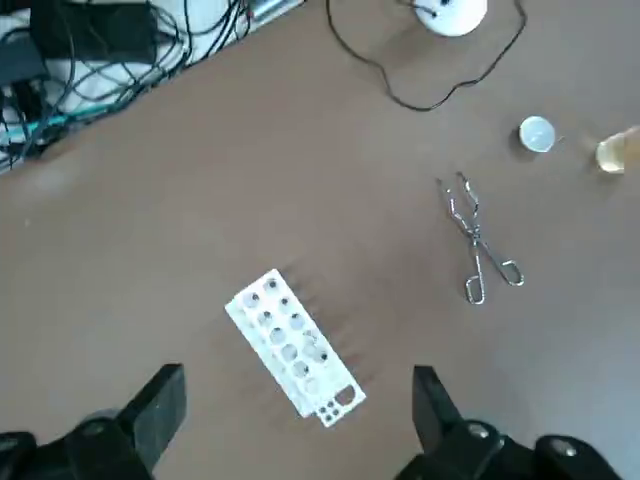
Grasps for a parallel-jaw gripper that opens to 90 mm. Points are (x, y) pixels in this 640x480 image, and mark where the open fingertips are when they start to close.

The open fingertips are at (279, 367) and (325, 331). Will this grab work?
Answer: Yes

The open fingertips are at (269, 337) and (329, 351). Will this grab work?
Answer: No

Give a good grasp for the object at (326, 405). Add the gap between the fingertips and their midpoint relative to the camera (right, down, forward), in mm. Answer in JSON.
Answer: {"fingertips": [[274, 362], [324, 326]], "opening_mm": 90, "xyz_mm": [-32, 145, 569]}

